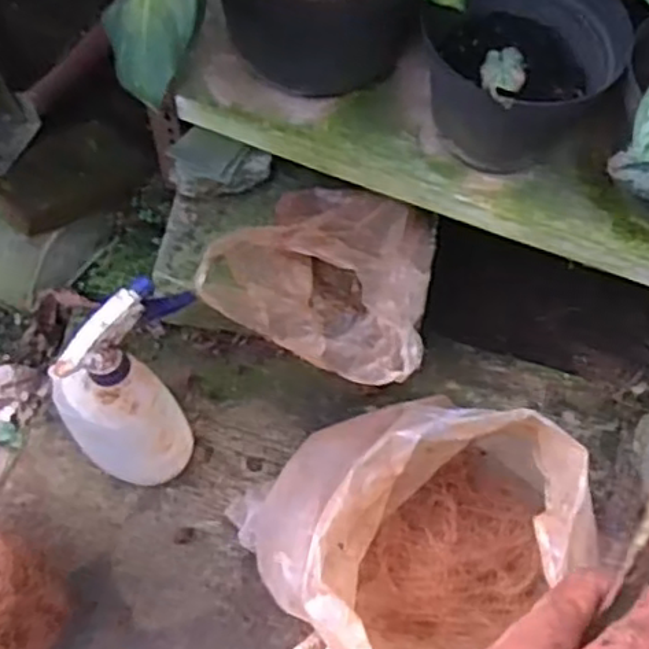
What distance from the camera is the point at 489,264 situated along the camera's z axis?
973mm

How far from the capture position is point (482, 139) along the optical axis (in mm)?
763

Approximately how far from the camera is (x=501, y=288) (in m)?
0.977

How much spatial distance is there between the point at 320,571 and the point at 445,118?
439mm

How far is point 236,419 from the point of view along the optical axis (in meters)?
0.826

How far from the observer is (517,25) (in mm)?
728

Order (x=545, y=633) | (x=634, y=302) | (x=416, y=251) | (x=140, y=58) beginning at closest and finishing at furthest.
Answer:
(x=545, y=633) < (x=140, y=58) < (x=416, y=251) < (x=634, y=302)

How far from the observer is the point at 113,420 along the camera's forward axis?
66.3 centimetres

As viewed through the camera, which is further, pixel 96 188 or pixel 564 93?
pixel 96 188

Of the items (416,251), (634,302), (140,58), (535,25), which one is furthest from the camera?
(634,302)

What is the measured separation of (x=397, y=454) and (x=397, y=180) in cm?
30.7

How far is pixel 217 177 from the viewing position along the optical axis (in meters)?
0.819

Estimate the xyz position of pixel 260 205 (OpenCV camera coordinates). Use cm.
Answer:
(-6.5, -12.2, 86.2)

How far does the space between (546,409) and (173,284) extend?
0.385 metres

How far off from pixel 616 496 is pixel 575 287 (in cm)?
27.4

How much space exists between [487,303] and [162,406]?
444 mm

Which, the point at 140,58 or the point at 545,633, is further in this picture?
the point at 140,58

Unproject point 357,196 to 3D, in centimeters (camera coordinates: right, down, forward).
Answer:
(3.2, -12.3, 81.0)

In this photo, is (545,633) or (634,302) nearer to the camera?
(545,633)

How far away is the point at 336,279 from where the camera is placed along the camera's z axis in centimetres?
80.1

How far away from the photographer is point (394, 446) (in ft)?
1.751

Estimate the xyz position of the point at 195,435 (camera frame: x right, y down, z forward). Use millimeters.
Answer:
(-124, 108, 820)

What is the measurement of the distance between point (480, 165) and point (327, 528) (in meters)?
0.393
